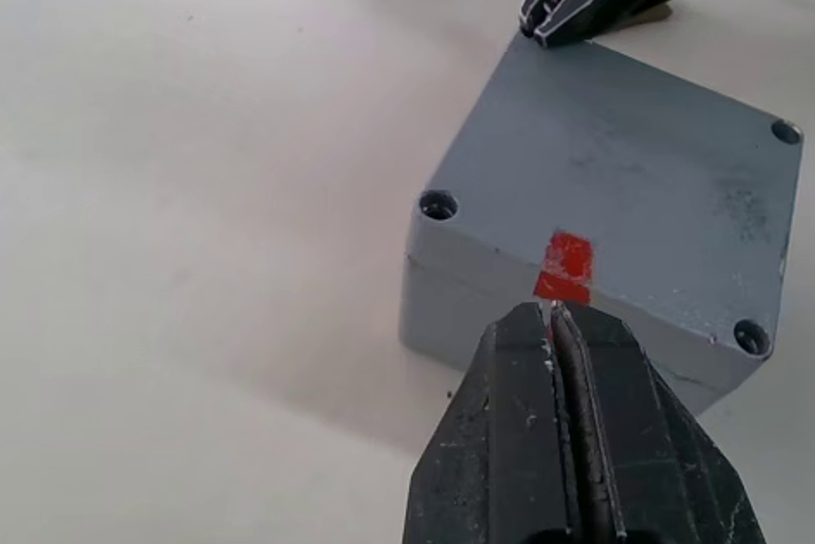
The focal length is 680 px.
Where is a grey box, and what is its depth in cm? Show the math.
Location: (587, 142)
Endpoints: (426, 187), (785, 253)
Apparent size = sqrt((785 - 426)^2 + (253 - 187)^2) = 365 px
Physical size: about 8.0 cm
Distance = focal length * physical size / apparent size = 680 * 8.0 / 365 = 14.9 cm
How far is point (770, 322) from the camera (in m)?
0.14
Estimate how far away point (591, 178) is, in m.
0.15
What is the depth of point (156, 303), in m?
0.18
